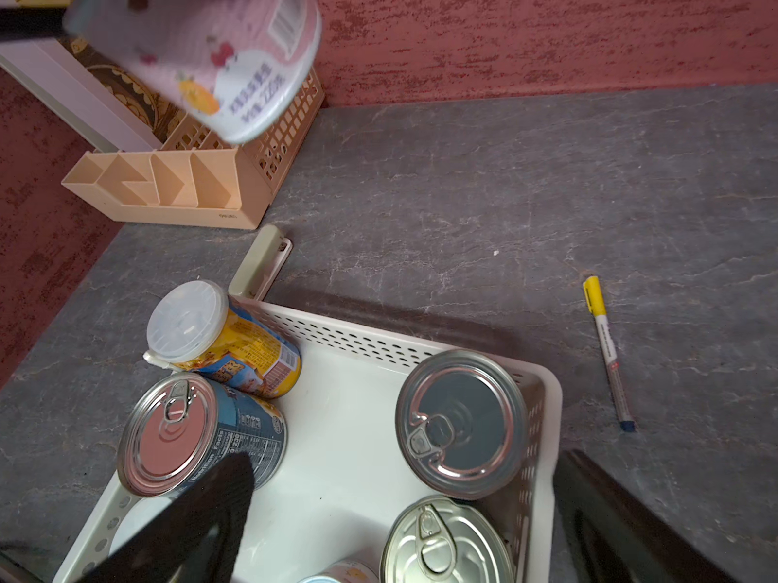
The true width of the metal-topped can at 460,418 is 0.08 meters.
Of the basket at 204,183 and the metal-topped can at 460,418, the one sitting further away is the basket.
The yellow-capped pen at 593,290 and the metal-topped can at 460,418 are 0.22 meters apart.
